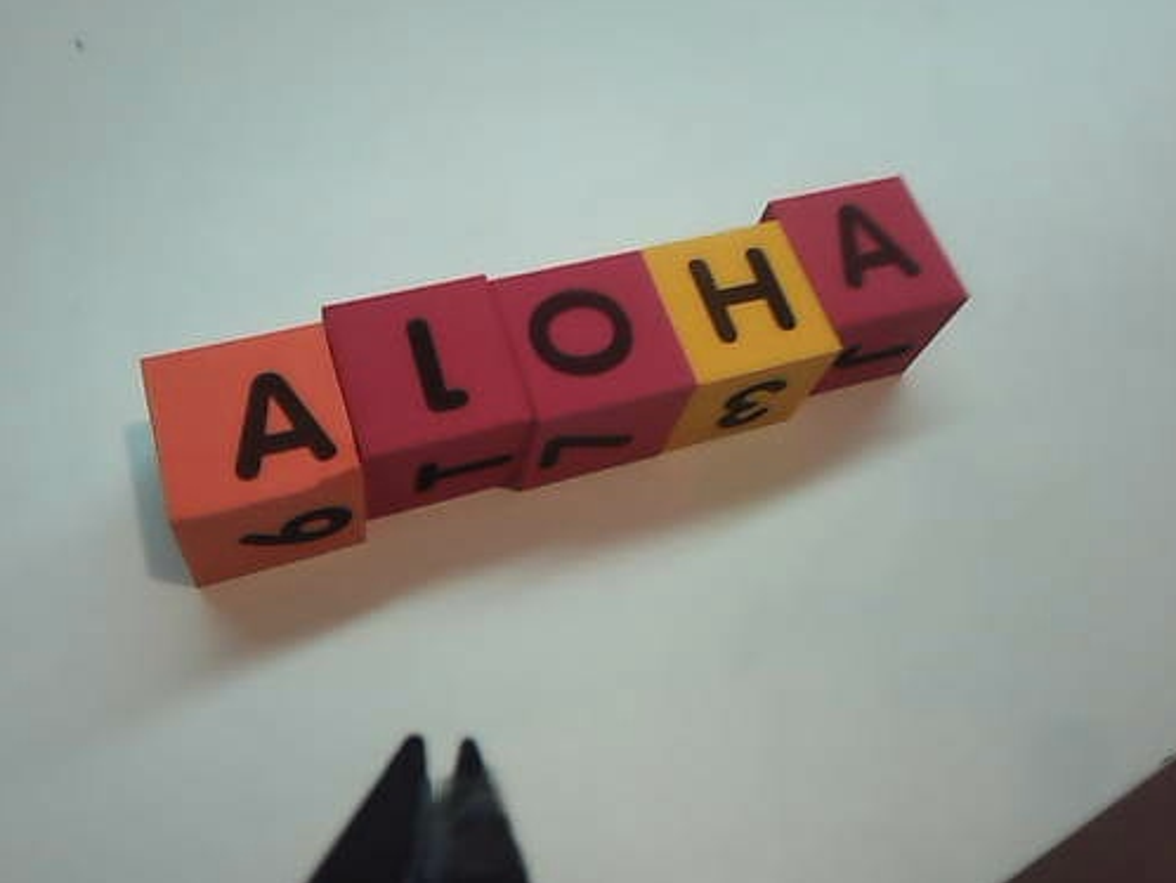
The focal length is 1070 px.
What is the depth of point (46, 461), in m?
0.329
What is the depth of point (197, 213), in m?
0.379
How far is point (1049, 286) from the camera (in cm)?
41.3
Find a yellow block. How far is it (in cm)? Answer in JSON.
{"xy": [761, 343], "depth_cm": 32.4}
